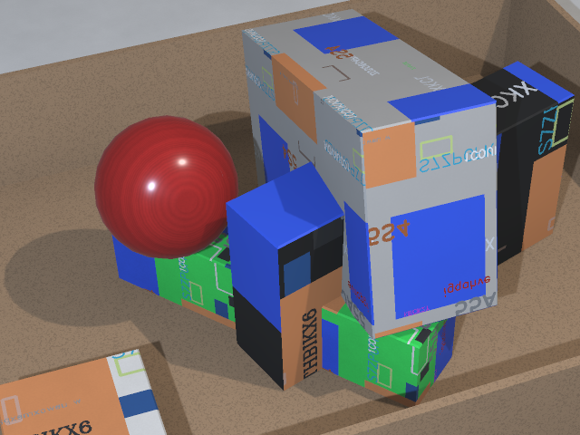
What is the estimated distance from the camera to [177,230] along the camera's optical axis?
1.748 ft

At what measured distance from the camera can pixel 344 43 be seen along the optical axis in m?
0.574

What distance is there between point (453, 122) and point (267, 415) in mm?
166

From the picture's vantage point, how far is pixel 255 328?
557 mm

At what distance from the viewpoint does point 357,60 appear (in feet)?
1.804

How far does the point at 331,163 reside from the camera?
0.517 m

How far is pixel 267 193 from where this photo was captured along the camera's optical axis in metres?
0.528

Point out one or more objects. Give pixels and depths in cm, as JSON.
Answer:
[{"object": "box", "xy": [383, 162], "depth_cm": 48.3}]

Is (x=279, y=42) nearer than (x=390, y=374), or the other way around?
(x=390, y=374)

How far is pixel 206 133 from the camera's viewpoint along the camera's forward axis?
545 millimetres

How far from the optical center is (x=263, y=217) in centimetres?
51.6

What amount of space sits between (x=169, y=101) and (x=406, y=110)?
9.17 inches

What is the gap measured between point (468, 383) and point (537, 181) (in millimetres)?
114

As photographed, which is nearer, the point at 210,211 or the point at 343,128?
the point at 343,128

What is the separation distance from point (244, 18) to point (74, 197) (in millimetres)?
218

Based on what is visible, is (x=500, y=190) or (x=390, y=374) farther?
(x=500, y=190)

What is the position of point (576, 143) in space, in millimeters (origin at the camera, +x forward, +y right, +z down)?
(696, 170, -44)

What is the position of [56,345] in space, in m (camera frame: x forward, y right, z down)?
(0.587, -0.117, 0.064)
